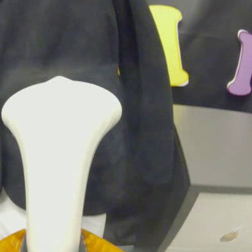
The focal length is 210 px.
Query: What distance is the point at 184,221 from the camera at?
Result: 259 mm
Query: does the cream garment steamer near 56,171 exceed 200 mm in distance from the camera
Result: no
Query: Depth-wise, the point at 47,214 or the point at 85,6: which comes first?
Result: the point at 47,214
